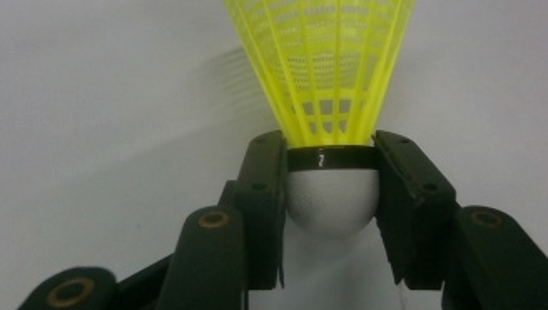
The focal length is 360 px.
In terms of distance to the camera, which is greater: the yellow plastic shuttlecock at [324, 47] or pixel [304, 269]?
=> pixel [304, 269]
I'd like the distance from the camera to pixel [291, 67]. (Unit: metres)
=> 0.091
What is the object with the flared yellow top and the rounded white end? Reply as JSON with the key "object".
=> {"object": "shuttlecock"}
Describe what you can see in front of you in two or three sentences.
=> A yellow plastic shuttlecock with a white rounded base and a dark band sits between my two dark gripper fingers. The background is a plain, pale grey-white surface with soft shadows.
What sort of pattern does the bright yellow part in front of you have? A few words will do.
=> An open mesh with ribs
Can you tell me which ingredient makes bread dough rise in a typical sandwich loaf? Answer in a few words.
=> Yeast
